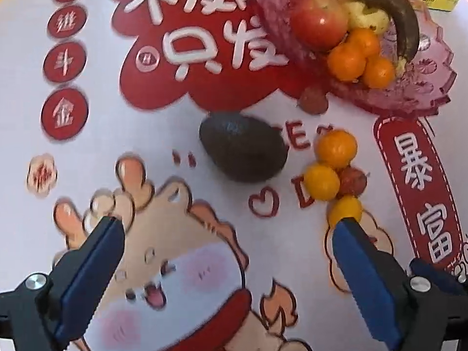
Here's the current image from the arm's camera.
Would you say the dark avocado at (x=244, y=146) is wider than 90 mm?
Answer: no
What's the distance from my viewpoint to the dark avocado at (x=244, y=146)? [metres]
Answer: roughly 0.23 m
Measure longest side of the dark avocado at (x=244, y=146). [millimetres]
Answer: roughly 75 mm
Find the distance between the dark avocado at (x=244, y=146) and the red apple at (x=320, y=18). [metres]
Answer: roughly 0.17 m
